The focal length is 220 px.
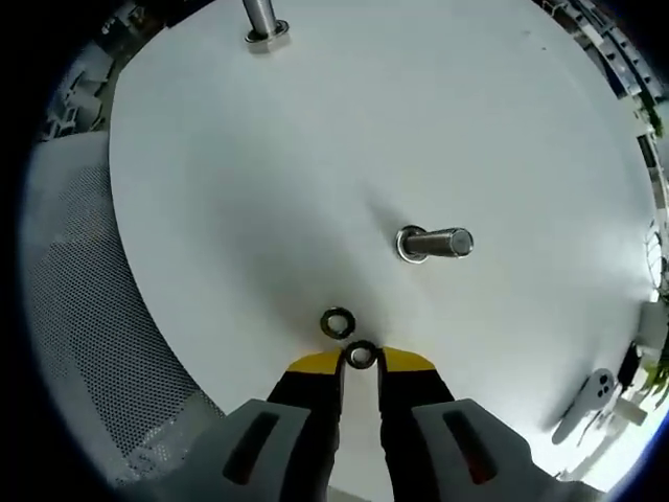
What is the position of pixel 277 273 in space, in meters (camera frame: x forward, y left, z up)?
(0.118, 0.041, -0.012)

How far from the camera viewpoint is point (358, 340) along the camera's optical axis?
0.12 metres

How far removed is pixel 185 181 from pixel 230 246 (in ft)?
0.20

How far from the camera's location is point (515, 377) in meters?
0.12

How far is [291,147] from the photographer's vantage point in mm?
117

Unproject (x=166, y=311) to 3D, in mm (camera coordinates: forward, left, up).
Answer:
(117, 135, -43)

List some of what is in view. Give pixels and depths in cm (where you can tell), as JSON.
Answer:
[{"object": "threaded stud", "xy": [434, 244], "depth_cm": 7.6}, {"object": "white table", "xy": [314, 157], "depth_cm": 11.7}, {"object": "white handset", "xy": [592, 397]}]

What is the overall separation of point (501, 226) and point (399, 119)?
0.310 ft

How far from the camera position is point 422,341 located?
121 mm

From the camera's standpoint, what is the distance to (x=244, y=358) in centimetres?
11.9

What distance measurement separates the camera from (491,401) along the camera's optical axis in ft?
0.41

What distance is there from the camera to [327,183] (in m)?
0.12

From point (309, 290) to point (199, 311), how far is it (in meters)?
0.08

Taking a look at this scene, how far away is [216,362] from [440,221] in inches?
6.77

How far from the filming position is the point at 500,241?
0.396 ft
